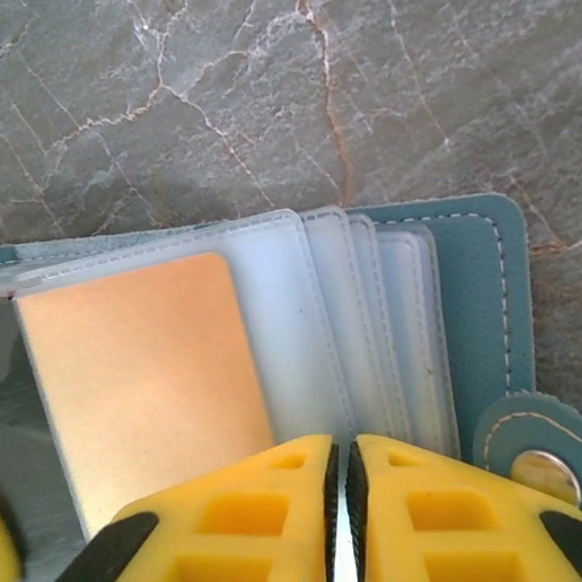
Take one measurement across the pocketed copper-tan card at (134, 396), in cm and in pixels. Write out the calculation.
True size ≈ 3.9 cm
Opposite edges: (50, 419), (253, 365)
Size in pixels = sqrt((253 - 50)^2 + (419 - 365)^2) = 210 px
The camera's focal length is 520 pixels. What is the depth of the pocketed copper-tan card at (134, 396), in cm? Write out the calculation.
Distance from the camera = focal length * true size / size in pixels = 520 * 3.9 / 210 = 9.7 cm
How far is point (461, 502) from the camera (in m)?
0.07
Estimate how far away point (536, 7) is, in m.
0.08
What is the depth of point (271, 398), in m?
0.09
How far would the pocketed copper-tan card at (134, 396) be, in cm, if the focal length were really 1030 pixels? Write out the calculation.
Distance from the camera = focal length * true size / size in pixels = 1030 * 3.9 / 210 = 19.1 cm
